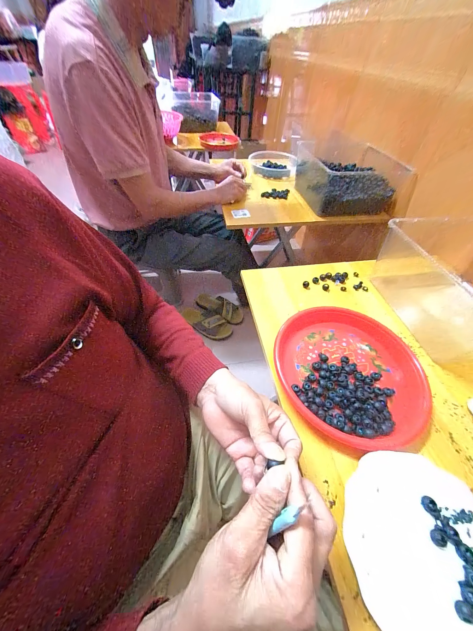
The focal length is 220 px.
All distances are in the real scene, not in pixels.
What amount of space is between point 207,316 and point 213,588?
0.923 meters

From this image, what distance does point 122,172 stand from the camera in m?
0.569

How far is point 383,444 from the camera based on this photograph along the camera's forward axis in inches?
12.19

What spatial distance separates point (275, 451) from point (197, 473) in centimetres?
18.5

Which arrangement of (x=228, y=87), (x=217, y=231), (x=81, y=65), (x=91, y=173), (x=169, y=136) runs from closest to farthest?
(x=81, y=65) → (x=91, y=173) → (x=217, y=231) → (x=169, y=136) → (x=228, y=87)

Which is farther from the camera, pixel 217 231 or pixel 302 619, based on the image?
pixel 217 231

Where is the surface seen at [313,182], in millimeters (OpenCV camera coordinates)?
(295, -511, 850)

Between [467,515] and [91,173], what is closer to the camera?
[467,515]

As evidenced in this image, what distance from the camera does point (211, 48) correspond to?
5.440 feet

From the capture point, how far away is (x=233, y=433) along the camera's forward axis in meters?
0.268

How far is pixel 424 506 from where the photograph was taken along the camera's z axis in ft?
0.922

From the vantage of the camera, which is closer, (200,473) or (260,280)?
(200,473)

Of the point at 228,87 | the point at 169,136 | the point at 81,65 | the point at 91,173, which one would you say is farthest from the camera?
the point at 228,87

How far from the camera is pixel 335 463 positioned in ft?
1.023

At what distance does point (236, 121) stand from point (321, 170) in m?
1.665

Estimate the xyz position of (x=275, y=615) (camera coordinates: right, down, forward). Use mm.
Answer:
(24, 185, 136)

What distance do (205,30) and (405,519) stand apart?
3.043 m

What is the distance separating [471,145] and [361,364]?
2.256ft

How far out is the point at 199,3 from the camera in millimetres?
1642

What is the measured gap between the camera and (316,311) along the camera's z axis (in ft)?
1.494

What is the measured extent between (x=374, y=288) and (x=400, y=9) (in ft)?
3.258

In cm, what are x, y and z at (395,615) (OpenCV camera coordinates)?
(15.9, 30.1, 22.1)

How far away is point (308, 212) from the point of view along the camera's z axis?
0.803 meters
